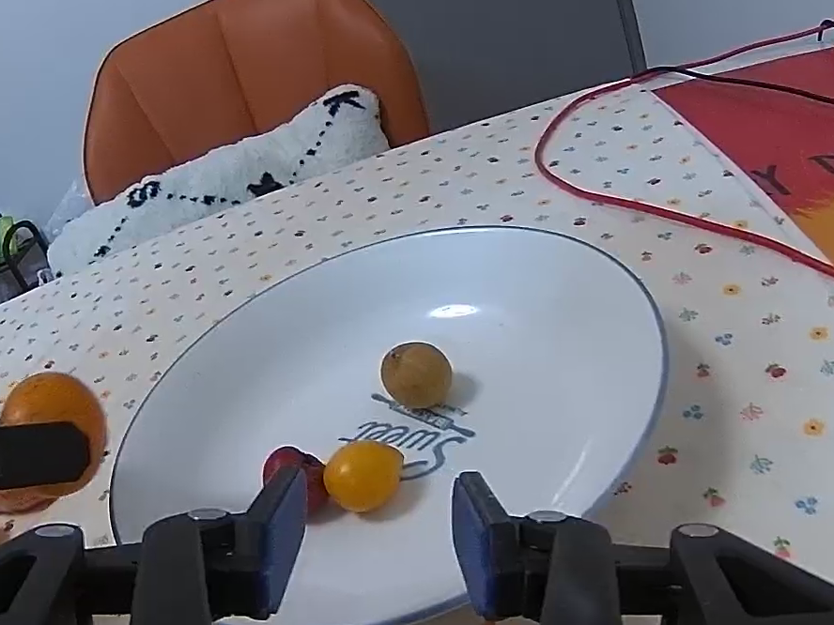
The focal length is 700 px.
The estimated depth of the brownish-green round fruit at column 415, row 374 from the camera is 269 mm.
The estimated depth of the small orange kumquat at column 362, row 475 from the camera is 234 mm.
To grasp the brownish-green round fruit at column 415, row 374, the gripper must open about 29 mm.
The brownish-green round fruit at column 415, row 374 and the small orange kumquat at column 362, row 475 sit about 51 mm from each other.
